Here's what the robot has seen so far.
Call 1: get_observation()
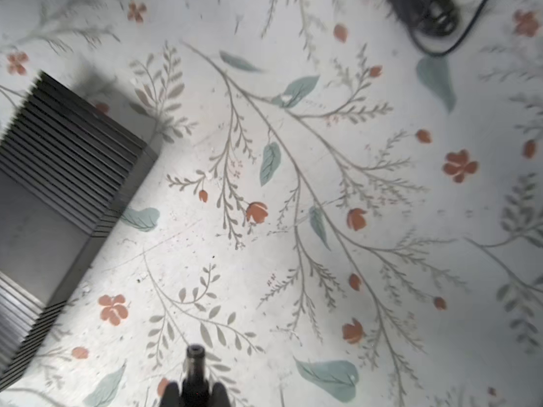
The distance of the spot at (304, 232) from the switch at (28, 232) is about 0.142 m.
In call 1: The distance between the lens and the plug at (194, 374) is 0.088 m.
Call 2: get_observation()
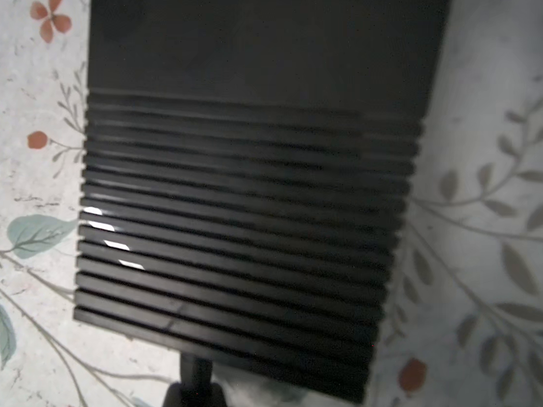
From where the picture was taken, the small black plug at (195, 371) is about 0.082 m away.
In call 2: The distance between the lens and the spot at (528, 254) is 0.091 m.
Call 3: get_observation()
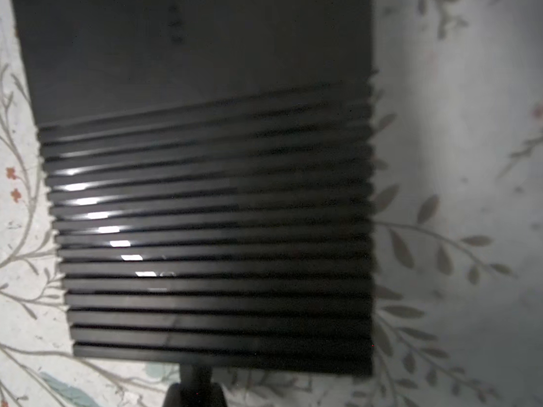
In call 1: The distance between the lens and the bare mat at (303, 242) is 0.187 m.
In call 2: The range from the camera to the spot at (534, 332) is 0.093 m.
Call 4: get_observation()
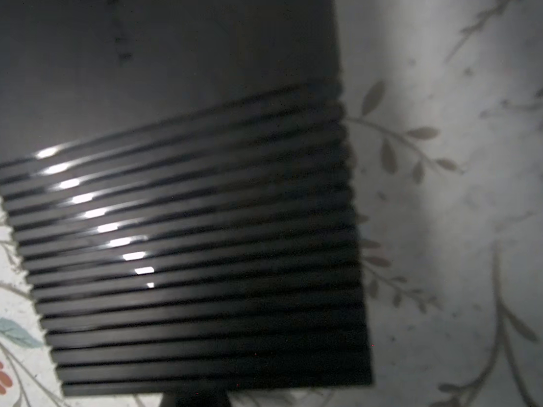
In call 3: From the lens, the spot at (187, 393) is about 0.080 m away.
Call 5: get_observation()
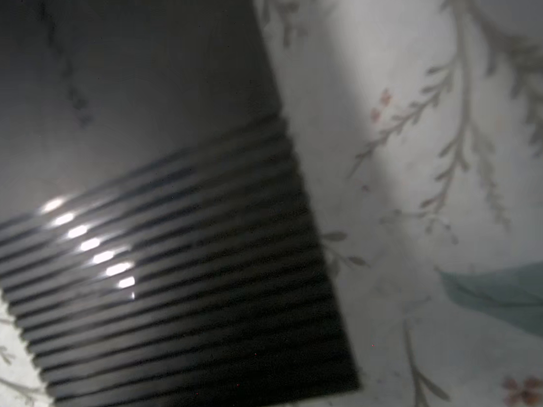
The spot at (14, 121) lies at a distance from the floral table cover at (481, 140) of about 0.098 m.
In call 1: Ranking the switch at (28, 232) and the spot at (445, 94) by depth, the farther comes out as the spot at (445, 94).
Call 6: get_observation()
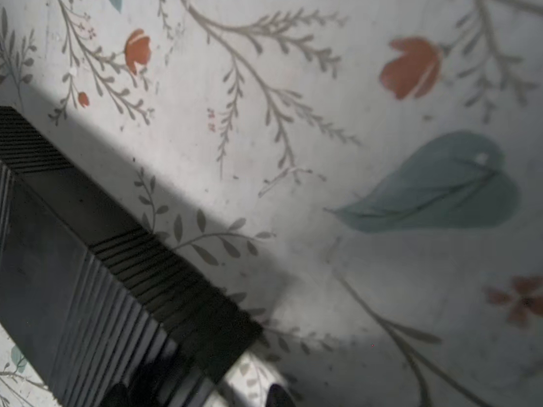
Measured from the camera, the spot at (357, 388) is 0.093 m away.
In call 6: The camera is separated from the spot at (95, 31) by 0.106 m.
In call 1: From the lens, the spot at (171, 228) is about 0.175 m away.
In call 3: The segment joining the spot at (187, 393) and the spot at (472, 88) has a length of 0.093 m.
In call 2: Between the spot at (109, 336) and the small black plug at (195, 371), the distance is 0.041 m.
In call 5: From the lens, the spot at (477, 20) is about 0.078 m away.
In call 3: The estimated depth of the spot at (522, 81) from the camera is 0.082 m.
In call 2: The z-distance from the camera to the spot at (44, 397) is 0.109 m.
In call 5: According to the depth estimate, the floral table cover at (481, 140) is 0.085 m from the camera.
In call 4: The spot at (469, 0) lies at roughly 0.074 m from the camera.
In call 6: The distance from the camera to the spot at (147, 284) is 0.089 m.
